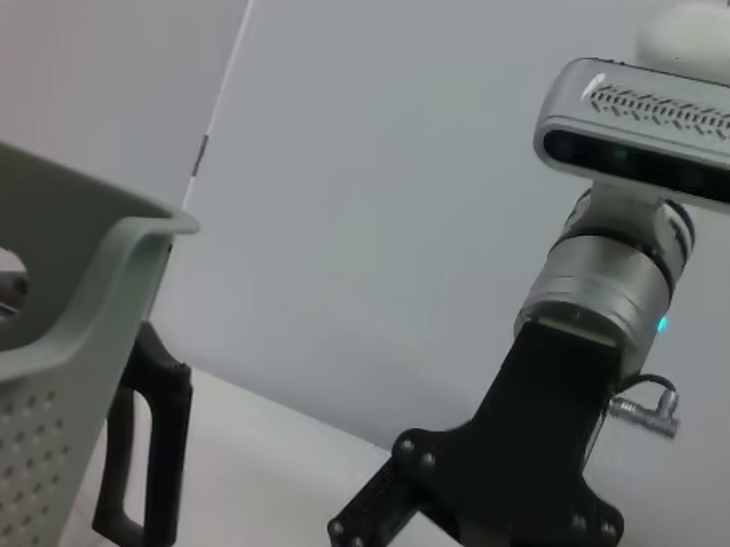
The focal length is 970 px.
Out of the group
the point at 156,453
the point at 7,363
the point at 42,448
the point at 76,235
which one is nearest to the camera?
the point at 7,363

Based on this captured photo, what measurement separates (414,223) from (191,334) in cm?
22.7

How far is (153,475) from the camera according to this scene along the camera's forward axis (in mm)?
461

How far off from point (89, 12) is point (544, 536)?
549 mm

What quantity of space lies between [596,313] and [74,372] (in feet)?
0.734

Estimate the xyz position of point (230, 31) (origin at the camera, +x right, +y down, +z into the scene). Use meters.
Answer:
(-0.117, -0.212, 0.847)

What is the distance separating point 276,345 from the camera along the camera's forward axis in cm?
86.8

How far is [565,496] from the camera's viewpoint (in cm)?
36.4

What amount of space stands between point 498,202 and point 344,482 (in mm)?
267

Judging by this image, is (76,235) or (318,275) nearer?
(76,235)

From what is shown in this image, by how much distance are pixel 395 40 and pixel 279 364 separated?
301mm

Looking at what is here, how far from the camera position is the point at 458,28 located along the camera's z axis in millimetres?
819

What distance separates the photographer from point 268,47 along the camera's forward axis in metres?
0.854

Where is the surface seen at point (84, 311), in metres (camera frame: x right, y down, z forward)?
(-0.076, 0.010, 0.266)

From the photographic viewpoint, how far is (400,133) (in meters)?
0.834

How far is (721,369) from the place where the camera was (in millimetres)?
789

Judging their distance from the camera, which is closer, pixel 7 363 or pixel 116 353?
pixel 7 363

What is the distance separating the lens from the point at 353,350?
33.59 inches

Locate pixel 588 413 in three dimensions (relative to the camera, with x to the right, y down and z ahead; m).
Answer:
(0.087, 0.055, 0.387)

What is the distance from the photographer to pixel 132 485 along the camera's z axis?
0.565 metres

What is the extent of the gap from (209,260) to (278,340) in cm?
9.6

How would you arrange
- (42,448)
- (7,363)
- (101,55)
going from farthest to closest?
(101,55) → (42,448) → (7,363)

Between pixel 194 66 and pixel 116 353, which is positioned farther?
pixel 194 66
